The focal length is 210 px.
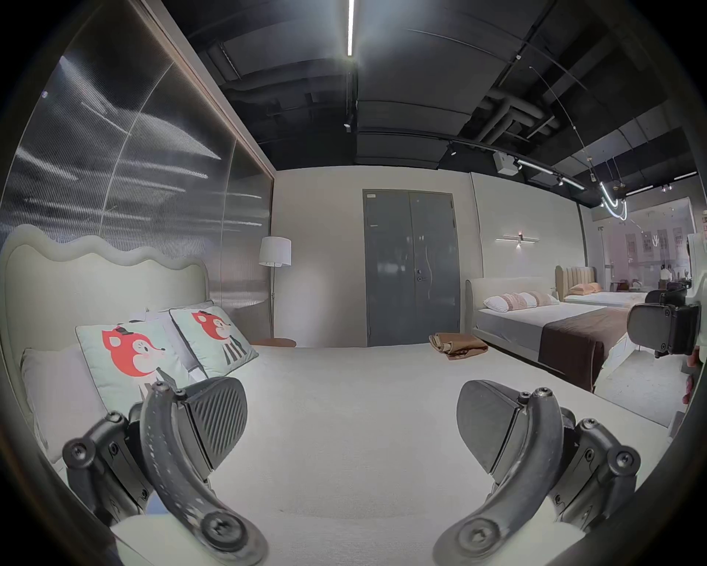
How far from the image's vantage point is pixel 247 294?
2.201 meters

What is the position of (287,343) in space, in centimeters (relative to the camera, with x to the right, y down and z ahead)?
(-62.8, 57.0, 184.3)

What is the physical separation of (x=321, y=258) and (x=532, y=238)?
3800mm

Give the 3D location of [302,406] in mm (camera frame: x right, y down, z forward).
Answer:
(-179, 428, 626)

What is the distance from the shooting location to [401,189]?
295.1 centimetres

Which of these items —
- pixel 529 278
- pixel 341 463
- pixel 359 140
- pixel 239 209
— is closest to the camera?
pixel 341 463

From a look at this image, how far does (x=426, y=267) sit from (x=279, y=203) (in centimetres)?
240.8

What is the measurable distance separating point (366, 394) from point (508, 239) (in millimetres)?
3619

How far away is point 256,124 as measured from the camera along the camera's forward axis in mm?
2685

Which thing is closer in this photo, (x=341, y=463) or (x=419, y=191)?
(x=341, y=463)

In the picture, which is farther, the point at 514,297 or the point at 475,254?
the point at 475,254

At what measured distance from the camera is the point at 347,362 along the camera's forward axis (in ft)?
3.513

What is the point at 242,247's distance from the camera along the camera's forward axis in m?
2.104

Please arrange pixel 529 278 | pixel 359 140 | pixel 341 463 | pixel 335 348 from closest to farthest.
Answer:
pixel 341 463 → pixel 335 348 → pixel 359 140 → pixel 529 278

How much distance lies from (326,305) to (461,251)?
7.207 feet

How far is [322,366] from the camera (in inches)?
39.54

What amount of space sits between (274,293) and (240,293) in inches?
34.04

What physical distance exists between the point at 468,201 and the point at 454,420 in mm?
3405

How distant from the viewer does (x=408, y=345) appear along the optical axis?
1310 millimetres

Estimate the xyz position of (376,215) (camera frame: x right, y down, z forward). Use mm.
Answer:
(319, -976, 2948)

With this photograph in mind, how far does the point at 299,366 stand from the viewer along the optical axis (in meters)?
1.012

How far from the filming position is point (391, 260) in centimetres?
294.5

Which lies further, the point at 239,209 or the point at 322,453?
the point at 239,209
